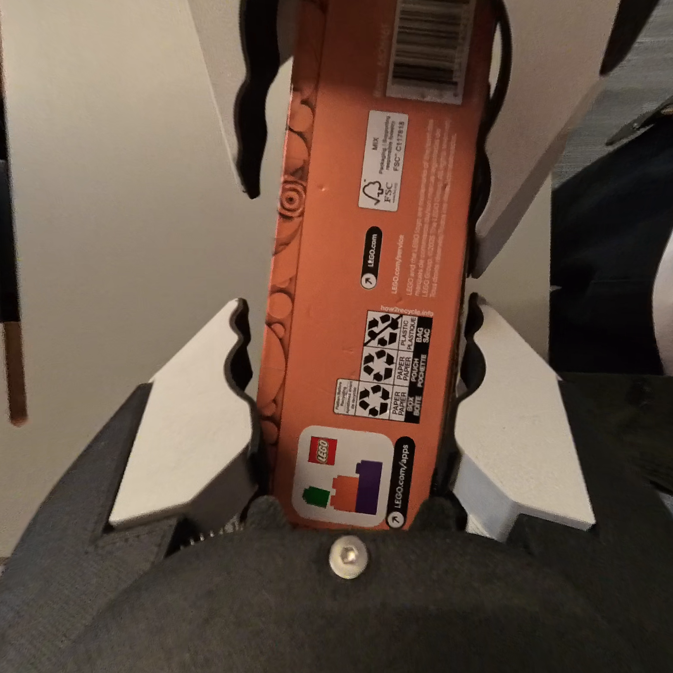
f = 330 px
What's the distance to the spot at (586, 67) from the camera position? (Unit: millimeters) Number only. 66
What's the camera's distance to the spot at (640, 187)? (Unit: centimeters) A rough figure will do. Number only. 29
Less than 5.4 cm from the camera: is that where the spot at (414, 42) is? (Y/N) N
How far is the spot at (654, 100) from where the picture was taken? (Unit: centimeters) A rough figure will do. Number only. 95
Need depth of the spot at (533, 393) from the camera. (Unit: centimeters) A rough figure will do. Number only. 8
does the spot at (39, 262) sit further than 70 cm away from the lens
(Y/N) N
